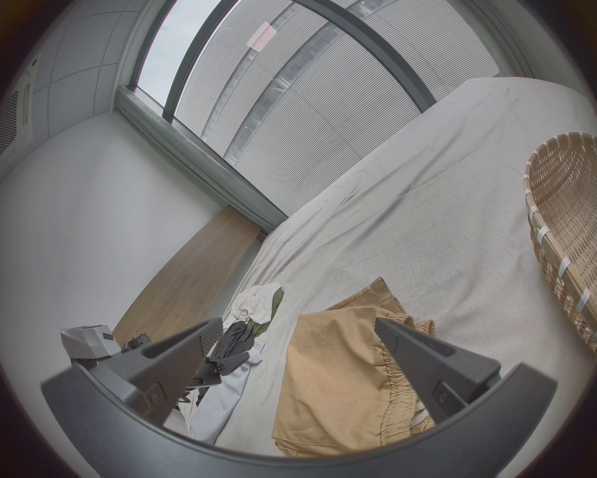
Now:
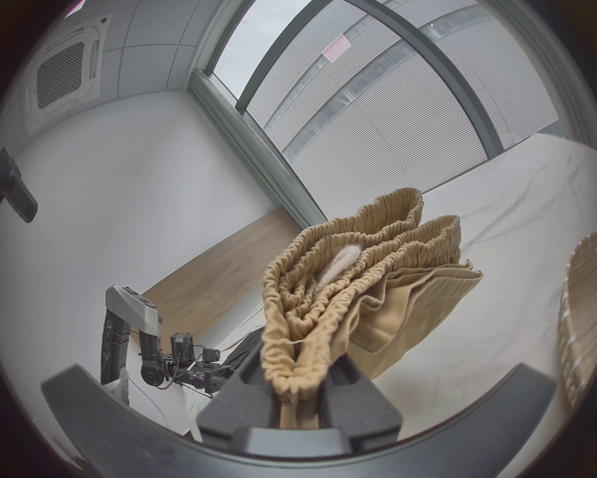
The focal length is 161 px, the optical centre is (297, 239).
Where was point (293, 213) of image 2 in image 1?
[241, 209]
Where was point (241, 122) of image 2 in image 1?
[170, 129]
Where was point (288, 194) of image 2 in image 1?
[231, 192]
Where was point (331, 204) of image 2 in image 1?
[281, 191]
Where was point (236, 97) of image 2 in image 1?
[162, 105]
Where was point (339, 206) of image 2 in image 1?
[288, 191]
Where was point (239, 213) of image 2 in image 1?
[187, 223]
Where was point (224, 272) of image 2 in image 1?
[185, 287]
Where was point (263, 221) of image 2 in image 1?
[212, 225]
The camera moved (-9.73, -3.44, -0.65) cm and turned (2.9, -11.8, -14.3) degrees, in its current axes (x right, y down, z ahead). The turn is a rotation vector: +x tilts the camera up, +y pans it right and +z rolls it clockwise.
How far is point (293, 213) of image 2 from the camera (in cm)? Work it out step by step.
Same point in image 1: (241, 209)
Lens distortion: small
Corrected for the turn = (241, 209) rotated by (-2.9, 11.8, 14.3) degrees = (284, 210)
Parallax in x = 284 - 293 = -9 px, too small to triangulate
Depth by eye ≈ 146.6 cm
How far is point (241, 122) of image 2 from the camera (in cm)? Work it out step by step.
Same point in image 1: (170, 129)
Lens distortion: too large to triangulate
Depth by eye ≈ 123.8 cm
